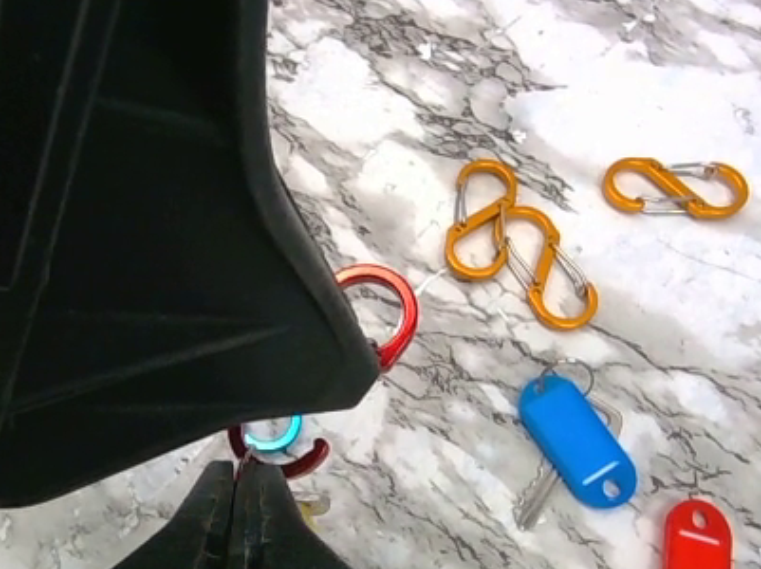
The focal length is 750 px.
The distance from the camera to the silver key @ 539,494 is 0.24 metres.
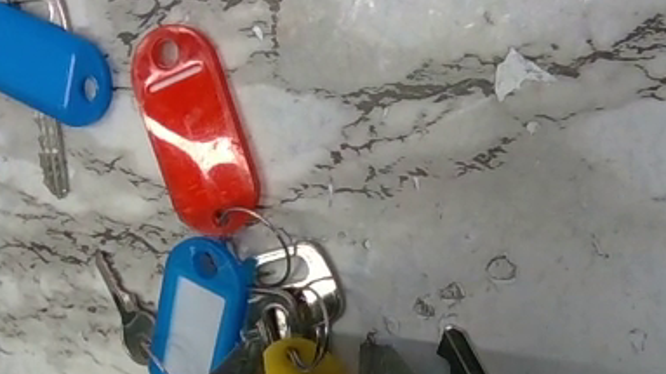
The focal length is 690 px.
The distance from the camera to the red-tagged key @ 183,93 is 0.15 metres.
